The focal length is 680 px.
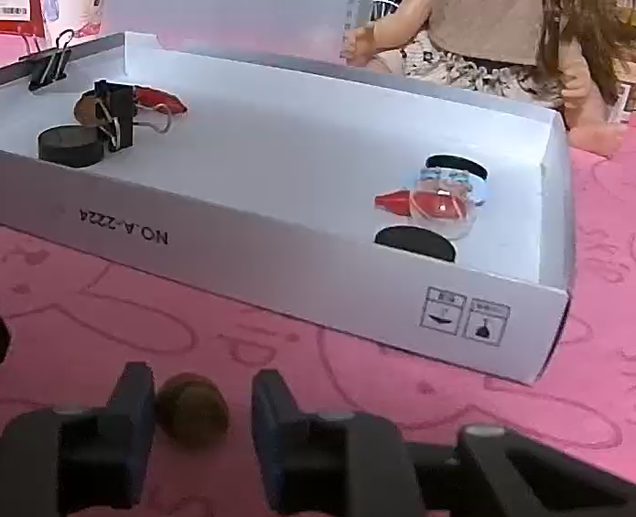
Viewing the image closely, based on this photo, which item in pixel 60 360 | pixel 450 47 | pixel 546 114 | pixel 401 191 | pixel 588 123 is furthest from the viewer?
pixel 450 47

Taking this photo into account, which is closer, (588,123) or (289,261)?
(289,261)

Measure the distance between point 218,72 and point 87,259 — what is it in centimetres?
22.9

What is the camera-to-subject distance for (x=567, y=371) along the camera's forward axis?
224mm

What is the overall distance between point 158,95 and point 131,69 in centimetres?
8.2

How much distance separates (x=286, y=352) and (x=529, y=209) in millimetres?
177

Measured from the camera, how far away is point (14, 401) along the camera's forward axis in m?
0.177

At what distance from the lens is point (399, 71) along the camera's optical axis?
485 mm

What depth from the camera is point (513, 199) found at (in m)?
0.340

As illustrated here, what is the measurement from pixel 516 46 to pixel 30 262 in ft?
1.219

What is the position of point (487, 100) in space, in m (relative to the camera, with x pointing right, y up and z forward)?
(0.104, 0.094, 0.398)

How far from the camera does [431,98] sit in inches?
15.96

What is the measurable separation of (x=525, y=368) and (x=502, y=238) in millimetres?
103

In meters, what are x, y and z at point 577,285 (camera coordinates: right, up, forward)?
(0.112, -0.012, 0.278)

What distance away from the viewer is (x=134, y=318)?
21.7 centimetres

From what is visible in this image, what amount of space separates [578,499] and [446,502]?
21mm

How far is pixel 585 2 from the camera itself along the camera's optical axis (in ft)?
1.444

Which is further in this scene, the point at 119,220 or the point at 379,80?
the point at 379,80

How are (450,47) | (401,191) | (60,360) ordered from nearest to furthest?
(60,360)
(401,191)
(450,47)

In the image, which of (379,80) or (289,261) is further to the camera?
(379,80)

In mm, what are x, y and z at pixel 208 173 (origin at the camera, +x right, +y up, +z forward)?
(-53, 41, 325)

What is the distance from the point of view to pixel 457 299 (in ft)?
0.677

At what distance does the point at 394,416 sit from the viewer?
0.196 m
